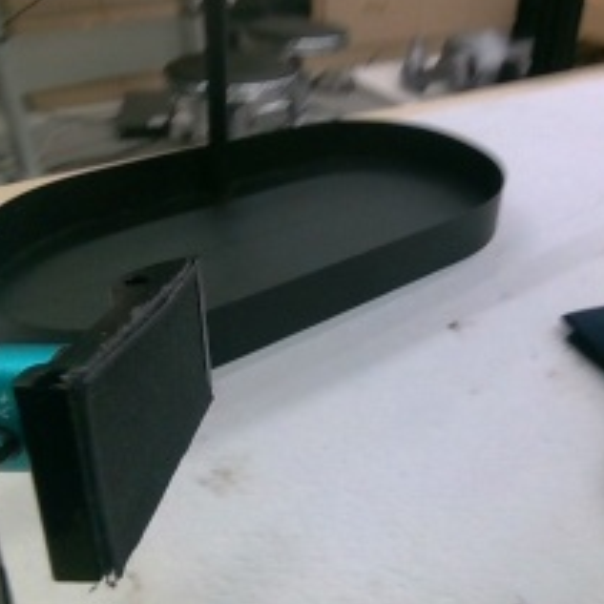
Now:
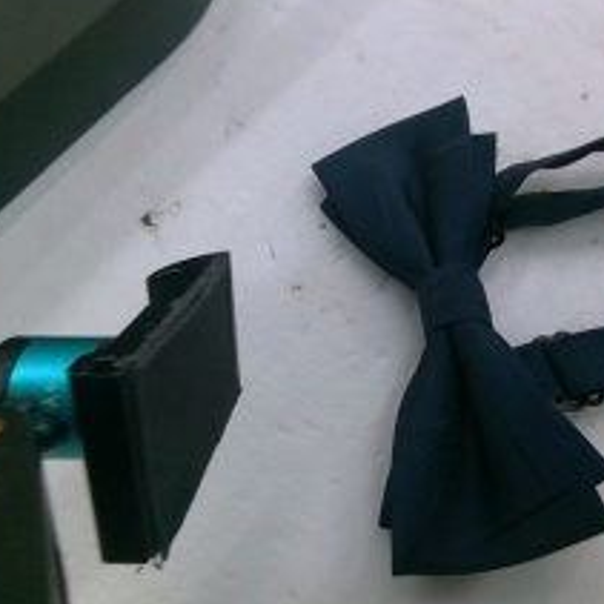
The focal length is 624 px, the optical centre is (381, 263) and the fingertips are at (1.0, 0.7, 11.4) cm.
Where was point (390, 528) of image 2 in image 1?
out of view
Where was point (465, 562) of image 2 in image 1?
out of view
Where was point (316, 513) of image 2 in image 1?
[574, 487]
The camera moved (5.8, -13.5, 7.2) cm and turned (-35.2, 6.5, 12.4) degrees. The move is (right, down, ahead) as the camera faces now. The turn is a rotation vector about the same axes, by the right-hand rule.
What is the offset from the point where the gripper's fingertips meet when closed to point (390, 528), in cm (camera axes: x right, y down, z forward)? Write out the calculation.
Match in image 1: out of view, so can't triangulate
Depth ≈ 13.8 cm
Right of the camera = (x - centre x) * depth / focal length = (390 - 381) * 13.8 / 624 = 0.2 cm
Down from the camera = (y - centre y) * depth / focal length = (528 - 263) * 13.8 / 624 = 5.9 cm
Offset = (right, down, depth) - fingertips = (0.2, 5.9, 13.8) - (1.0, 0.7, 11.4) = (-0.8, 5.2, 2.4) cm
Between the fingers? no
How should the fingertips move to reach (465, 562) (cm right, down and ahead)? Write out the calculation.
Match in image 1: out of view, so can't triangulate
Depth ≈ 13.4 cm
Right of the camera = (x - centre x) * depth / focal length = (465 - 381) * 13.4 / 624 = 1.8 cm
Down from the camera = (y - centre y) * depth / focal length = (562 - 263) * 13.4 / 624 = 6.4 cm
Offset = (right, down, depth) - fingertips = (1.8, 6.4, 13.4) - (1.0, 0.7, 11.4) = (0.8, 5.7, 2.0) cm
Between the fingers? no
